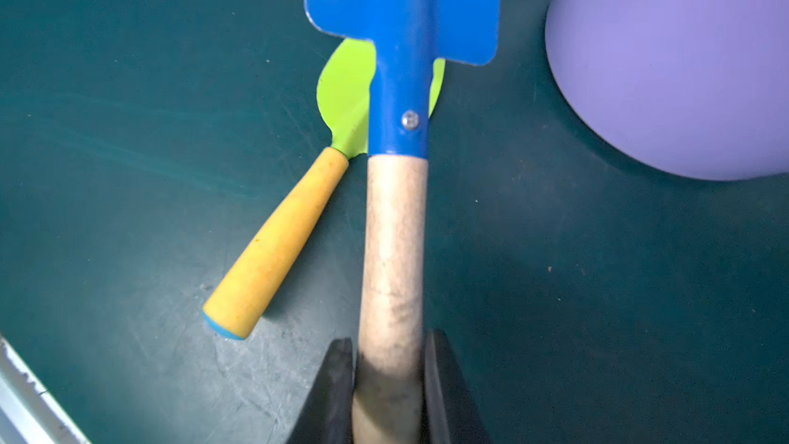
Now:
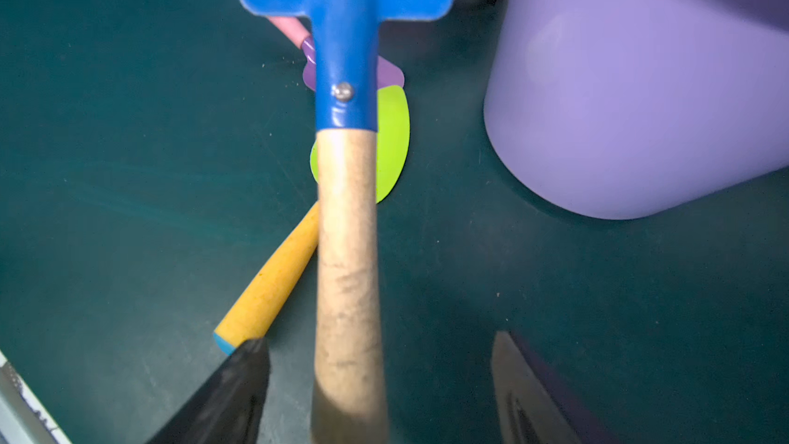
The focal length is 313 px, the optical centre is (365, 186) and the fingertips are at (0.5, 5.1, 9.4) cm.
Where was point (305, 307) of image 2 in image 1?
[312, 274]
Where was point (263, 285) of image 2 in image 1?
[260, 254]
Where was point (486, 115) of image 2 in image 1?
[548, 41]
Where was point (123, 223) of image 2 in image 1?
[99, 167]
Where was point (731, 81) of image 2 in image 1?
out of view
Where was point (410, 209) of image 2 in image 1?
[441, 159]
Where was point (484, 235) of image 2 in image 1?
[535, 194]
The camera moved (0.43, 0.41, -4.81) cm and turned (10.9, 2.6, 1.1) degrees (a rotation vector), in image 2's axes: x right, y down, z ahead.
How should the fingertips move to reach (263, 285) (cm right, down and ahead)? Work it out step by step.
In image 1: (260, 254)
Lens distortion: small, but non-square pixels can throw off triangulation
Estimated depth ≈ 19.9 cm
Right of the camera ≈ -6.5 cm
Down from the camera ≈ 5.9 cm
Offset = (right, down, depth) - fingertips = (-6.5, 5.9, 19.9) - (0.5, 5.1, 9.4) = (-7.0, 0.8, 10.5) cm
Between the fingers? no
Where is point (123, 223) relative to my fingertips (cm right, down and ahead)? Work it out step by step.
In image 1: (99, 167)
Lens distortion: small
Without the rotation = (99, 167) rotated by (-10.9, -2.6, -1.1) degrees = (71, 233)
Parallax in x = 71 - 123 = -52 px
Pixels from centre = 71 - 365 = -294 px
Depth = (focal length * move right - pixels from centre * move ahead) / parallax = (313 * 0.43 - (-294) * (-4.81)) / (-52) = (134.59 - 1414.14) / (-52) = -1279.55 / (-52) = 24.6 cm
Right of the camera ≈ -19.1 cm
Down from the camera ≈ 2.7 cm
Offset = (right, down, depth) - fingertips = (-19.1, 2.7, 24.6) - (0.5, 5.1, 9.4) = (-19.6, -2.4, 15.2) cm
Between the fingers? no
